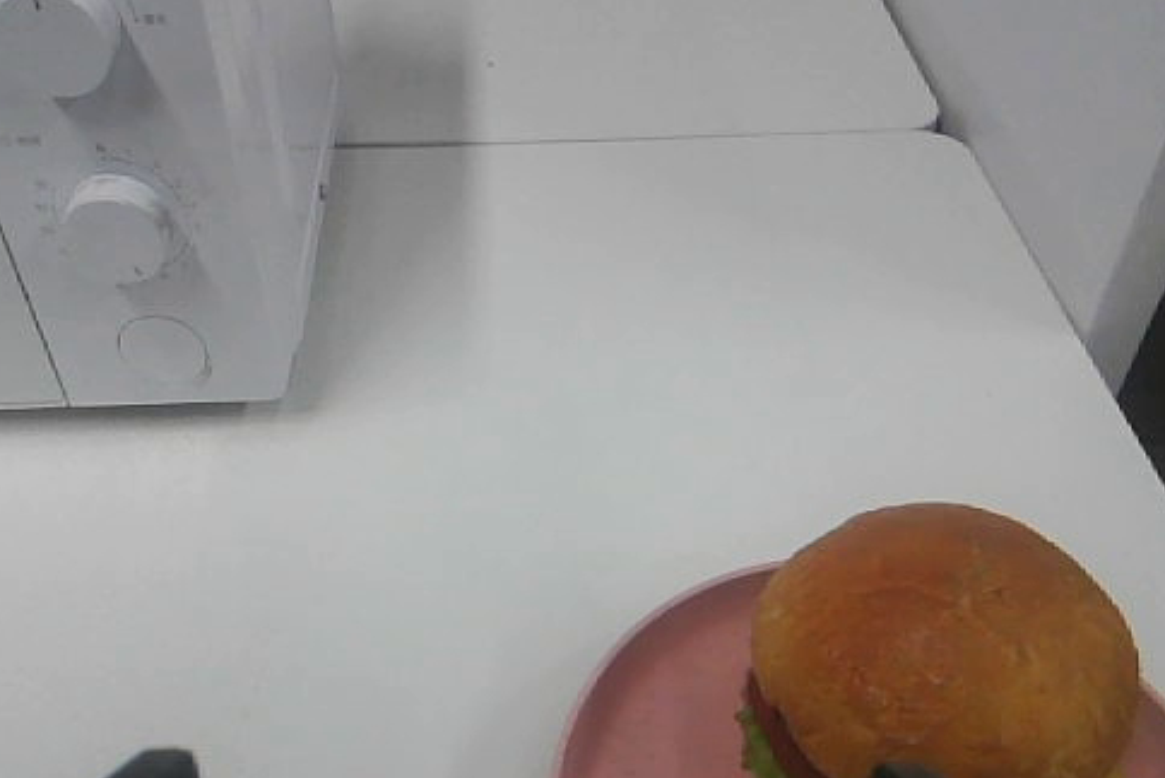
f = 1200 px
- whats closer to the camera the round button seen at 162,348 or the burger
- the burger
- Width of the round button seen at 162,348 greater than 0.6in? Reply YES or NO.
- YES
